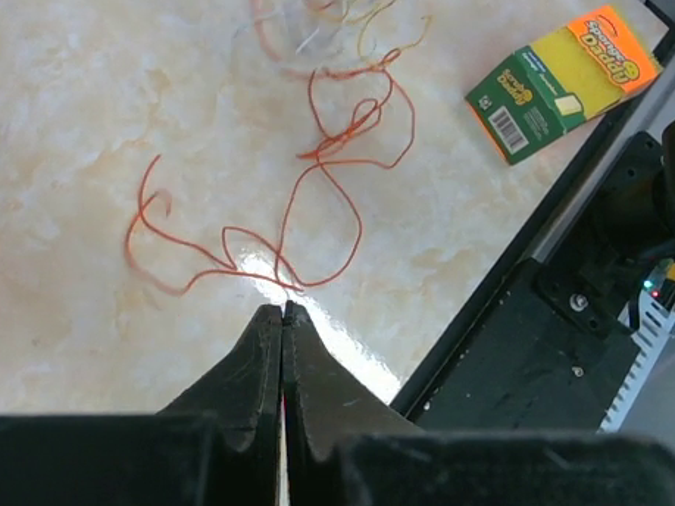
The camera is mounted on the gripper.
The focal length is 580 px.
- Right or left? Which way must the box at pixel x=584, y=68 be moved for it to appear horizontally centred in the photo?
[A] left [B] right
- A
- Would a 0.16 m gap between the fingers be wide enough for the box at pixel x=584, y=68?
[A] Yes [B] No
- A
